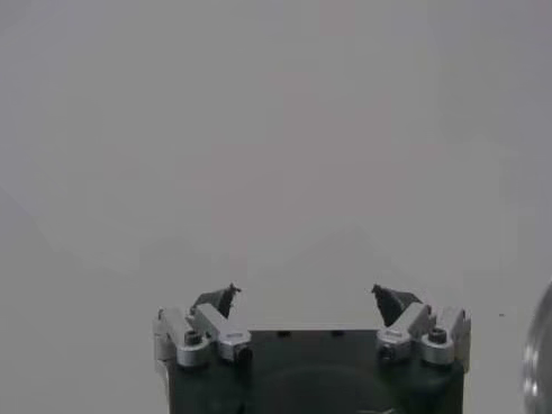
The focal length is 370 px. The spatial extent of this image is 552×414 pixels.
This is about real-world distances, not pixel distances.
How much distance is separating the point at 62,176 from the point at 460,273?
590 mm

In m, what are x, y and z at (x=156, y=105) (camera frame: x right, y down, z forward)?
(-0.170, -0.145, 0.532)

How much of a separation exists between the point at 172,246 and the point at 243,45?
31.7 cm

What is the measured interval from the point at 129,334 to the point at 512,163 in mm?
628

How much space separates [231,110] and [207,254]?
211 millimetres

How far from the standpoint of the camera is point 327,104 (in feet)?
1.868

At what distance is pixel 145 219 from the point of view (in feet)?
1.691

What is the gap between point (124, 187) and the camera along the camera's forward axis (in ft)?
1.693

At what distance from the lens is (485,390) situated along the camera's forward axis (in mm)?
528

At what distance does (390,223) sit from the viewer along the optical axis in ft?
1.832

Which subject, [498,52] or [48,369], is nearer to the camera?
[48,369]

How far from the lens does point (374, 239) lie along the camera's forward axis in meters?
0.551

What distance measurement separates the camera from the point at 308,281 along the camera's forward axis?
531 millimetres

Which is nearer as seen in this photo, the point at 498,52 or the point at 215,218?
the point at 215,218

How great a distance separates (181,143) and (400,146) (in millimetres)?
336

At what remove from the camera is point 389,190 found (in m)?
0.567

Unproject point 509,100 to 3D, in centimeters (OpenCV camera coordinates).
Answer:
(38.5, -17.5, 59.5)

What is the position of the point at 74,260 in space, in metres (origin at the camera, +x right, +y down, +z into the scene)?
(-0.271, 0.072, 0.501)

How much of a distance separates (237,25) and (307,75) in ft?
0.430

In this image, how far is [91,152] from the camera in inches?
20.29

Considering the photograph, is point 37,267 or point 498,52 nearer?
point 37,267
